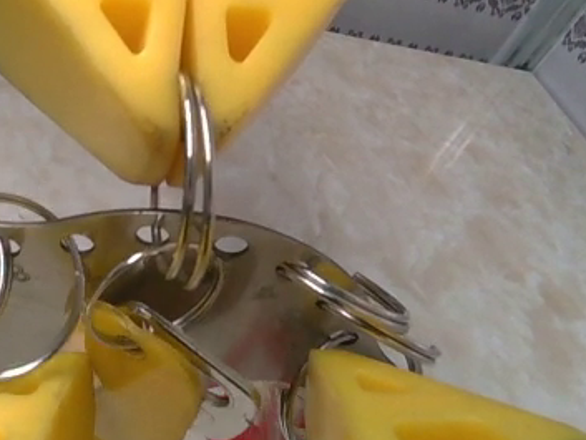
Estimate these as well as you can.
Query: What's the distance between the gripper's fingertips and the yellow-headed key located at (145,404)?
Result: Close to 1.7 centimetres.
